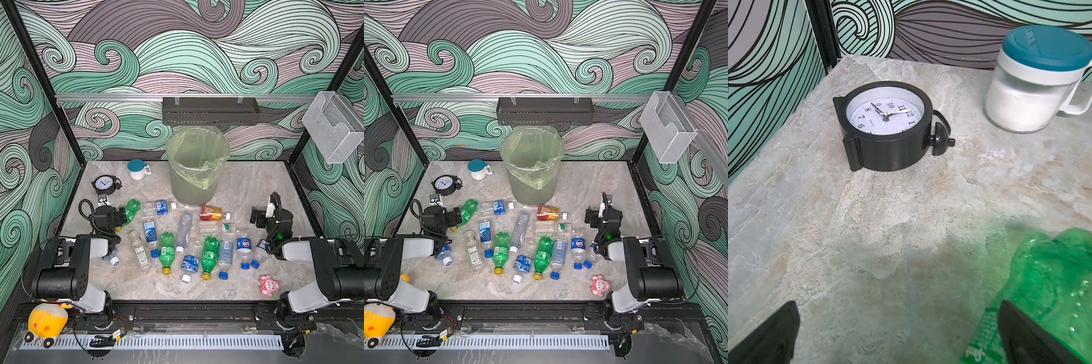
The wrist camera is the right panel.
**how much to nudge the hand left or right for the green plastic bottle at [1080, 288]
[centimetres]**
right by 9.6

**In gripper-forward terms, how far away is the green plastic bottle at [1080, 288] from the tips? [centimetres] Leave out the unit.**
1.2

